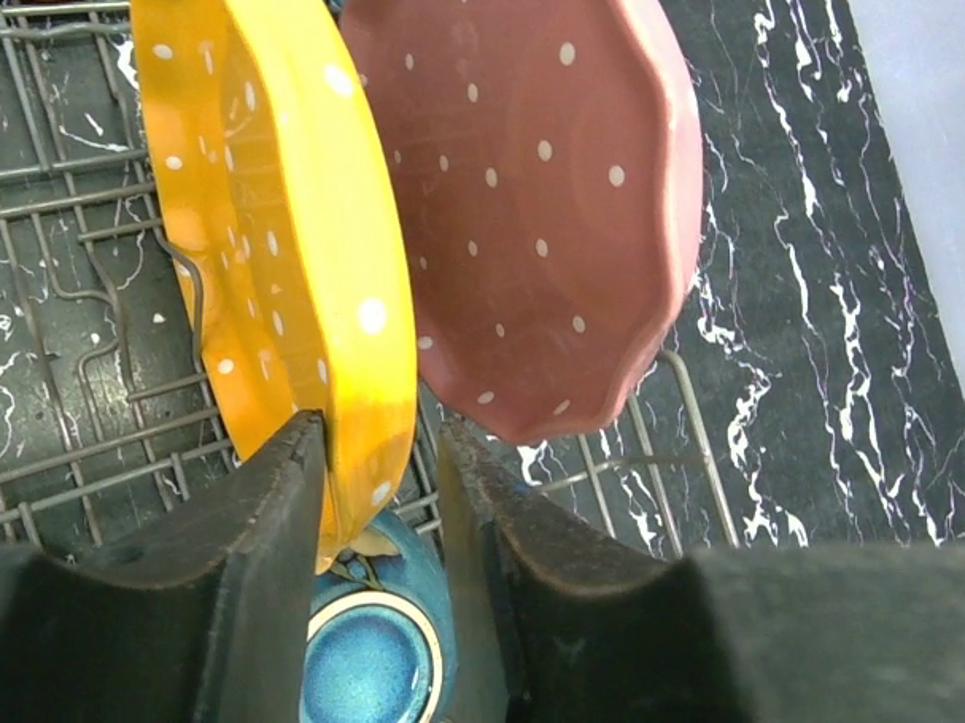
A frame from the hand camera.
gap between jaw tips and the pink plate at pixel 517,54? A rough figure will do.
Around 128 mm.

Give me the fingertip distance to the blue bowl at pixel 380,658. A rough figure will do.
Around 126 mm.

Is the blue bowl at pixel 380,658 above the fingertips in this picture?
No.

